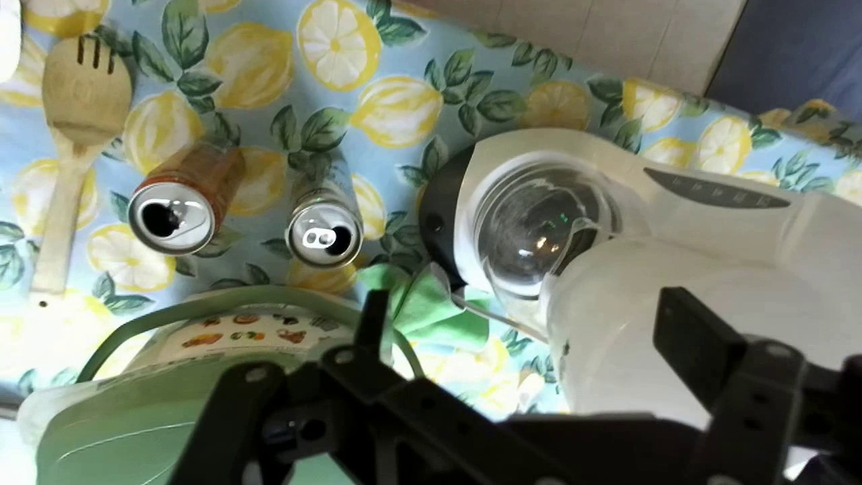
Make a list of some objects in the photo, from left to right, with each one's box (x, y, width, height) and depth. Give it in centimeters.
1. wooden fork: [30, 36, 101, 273], 41.2 cm
2. green plastic container: [37, 287, 323, 198], 33.0 cm
3. soda can: [128, 137, 117, 118], 33.3 cm
4. soda can: [285, 156, 78, 113], 35.7 cm
5. green cloth: [358, 263, 132, 87], 52.8 cm
6. clear glass bowl: [474, 163, 140, 157], 45.0 cm

